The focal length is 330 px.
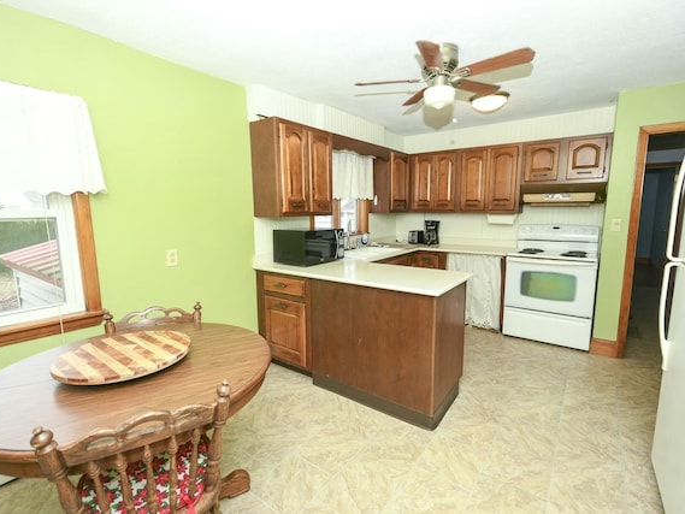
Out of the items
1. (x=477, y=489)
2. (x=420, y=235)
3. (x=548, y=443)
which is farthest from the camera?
(x=420, y=235)

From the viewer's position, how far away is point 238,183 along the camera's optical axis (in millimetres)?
2786

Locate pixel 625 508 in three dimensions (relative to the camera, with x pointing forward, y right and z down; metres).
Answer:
(1.46, 1.32, 1.17)

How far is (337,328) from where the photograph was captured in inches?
93.8

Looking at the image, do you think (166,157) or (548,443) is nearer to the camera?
(548,443)

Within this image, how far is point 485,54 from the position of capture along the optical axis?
2109 mm

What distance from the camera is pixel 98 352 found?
55.5 inches

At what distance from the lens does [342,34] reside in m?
1.92

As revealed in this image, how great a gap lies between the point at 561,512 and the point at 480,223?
10.5 ft

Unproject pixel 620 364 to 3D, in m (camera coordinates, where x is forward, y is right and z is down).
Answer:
(2.82, 2.51, 0.96)

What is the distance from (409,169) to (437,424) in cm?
309

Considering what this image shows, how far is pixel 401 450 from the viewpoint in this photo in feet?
6.19

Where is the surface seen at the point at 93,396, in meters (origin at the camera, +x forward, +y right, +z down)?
(1.13, -0.83, 0.47)

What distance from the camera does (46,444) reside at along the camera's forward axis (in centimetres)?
75

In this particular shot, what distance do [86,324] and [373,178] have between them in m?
3.15

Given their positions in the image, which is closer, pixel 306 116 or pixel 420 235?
pixel 306 116

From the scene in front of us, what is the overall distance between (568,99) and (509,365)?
2.50 meters

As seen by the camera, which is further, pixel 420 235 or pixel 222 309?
pixel 420 235

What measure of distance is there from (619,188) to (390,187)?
2.24 metres

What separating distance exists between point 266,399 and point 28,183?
1.91 meters

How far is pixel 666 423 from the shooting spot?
1.44 m

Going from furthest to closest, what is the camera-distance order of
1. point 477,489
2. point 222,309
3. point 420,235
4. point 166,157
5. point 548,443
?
1. point 420,235
2. point 222,309
3. point 166,157
4. point 548,443
5. point 477,489

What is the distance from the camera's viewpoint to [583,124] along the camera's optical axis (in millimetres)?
3307
